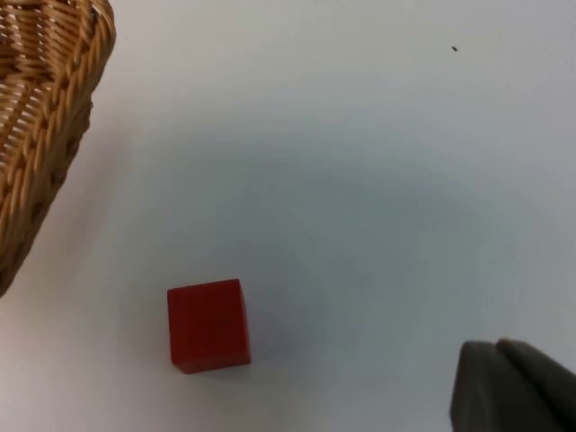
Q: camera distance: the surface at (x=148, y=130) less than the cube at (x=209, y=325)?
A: no
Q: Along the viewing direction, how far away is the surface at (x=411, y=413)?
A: Around 0.383 m.
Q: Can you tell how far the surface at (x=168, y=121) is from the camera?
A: Somewhere near 0.479 m.
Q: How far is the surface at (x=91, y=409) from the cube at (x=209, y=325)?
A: Estimated: 0.109 m.
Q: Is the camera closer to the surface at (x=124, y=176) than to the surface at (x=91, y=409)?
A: no
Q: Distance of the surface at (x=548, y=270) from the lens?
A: Around 0.424 m.
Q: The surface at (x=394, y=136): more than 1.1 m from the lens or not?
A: no
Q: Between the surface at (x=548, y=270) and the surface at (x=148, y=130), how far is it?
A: My estimate is 0.345 m.
